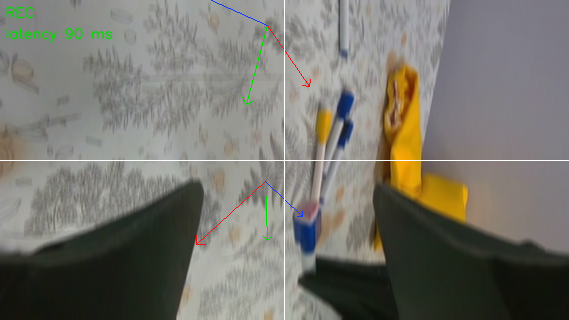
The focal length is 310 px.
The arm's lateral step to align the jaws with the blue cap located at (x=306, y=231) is 9 mm right.
